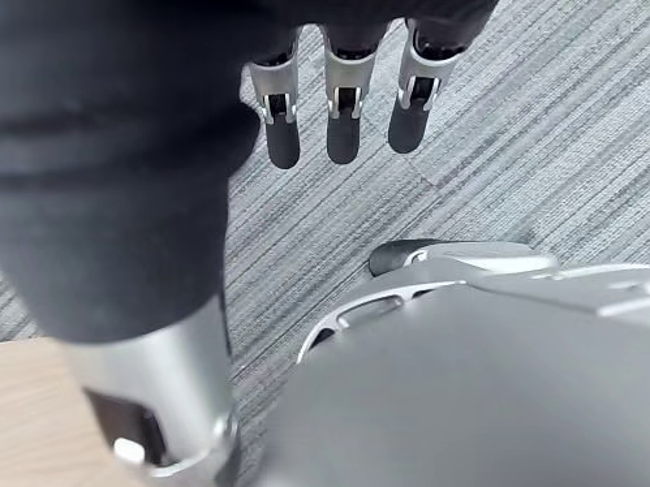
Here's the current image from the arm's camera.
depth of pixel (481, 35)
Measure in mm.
The depth is 588 mm.
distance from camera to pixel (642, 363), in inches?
4.5 in from the camera.
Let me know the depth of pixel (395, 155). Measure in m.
Roughly 0.591 m.
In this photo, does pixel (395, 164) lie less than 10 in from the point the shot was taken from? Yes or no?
no
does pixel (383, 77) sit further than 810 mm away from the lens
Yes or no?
no
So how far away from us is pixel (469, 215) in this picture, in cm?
Approximately 56.9 cm.
